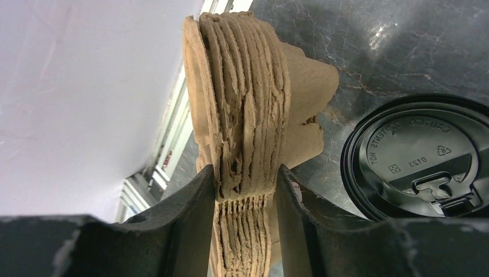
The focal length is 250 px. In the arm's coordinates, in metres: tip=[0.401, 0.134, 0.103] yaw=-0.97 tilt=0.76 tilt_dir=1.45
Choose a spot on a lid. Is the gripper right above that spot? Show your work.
Lid: at (414, 157)
Going straight down, the gripper lands at: (245, 170)
Error right in the picture ~ 0.081 m
Error up in the picture ~ 0.004 m
Picture right, in the arm's axes = (cos(yaw), sin(yaw)) = (cos(-0.97), sin(-0.97)) = (0.565, -0.825)
Picture up, in the arm's axes = (-sin(yaw), cos(yaw)) = (0.825, 0.565)
Move = error right * picture right + error up * picture up = 0.081 * (0.565, -0.825) + 0.004 * (0.825, 0.565) = (0.049, -0.065) m
New position = tip + move = (0.401, 0.134) + (0.049, -0.065) = (0.450, 0.069) m
Length of the move = sqrt(0.049**2 + (-0.065)**2) = 0.081 m
Lined up (within 0.02 m)? 0.081 >= 0.02, so no
